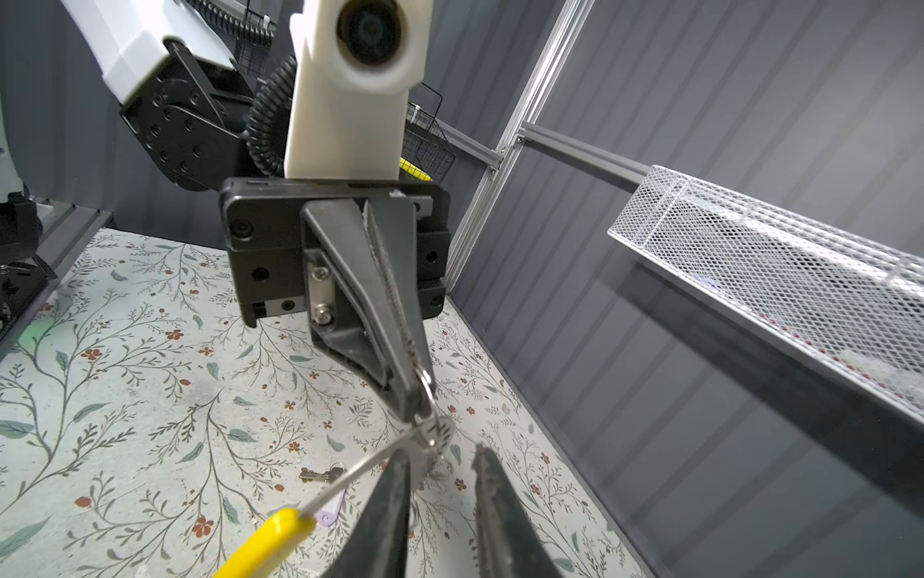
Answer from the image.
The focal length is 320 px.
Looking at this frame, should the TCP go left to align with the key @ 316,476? yes
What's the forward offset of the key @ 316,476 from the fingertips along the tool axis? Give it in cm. 17.1
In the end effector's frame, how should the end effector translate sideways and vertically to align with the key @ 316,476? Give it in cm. left by 14.0 and down by 25.7
